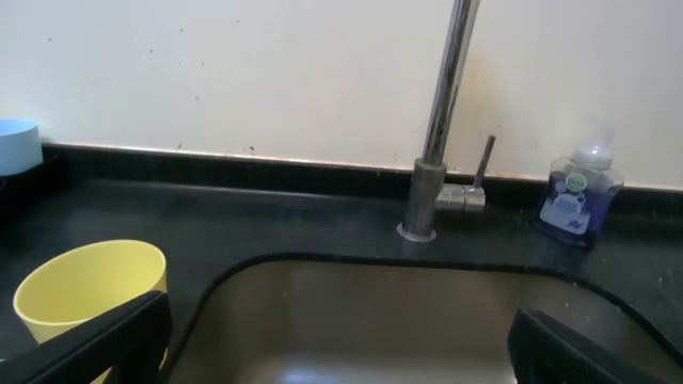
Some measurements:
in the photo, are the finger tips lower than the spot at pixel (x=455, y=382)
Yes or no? No.
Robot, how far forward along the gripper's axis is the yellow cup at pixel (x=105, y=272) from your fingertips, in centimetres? ~12.3 centimetres.
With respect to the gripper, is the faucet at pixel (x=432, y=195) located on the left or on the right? Right.
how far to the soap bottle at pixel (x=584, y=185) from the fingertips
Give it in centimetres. ~44.1 centimetres.
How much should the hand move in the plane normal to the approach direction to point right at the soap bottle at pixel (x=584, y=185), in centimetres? 29.1 centimetres to the right, 11.2 centimetres down.
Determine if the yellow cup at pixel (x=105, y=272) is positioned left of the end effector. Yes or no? Yes.
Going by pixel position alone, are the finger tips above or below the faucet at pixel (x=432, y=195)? Below.
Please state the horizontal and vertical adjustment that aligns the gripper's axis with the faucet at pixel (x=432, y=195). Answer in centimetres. 10.0 centimetres to the right, 11.2 centimetres down.
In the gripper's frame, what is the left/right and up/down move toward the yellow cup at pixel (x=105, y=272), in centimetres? 17.3 centimetres to the left, 9.2 centimetres down.
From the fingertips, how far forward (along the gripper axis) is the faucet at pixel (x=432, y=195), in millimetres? ~282 millimetres.
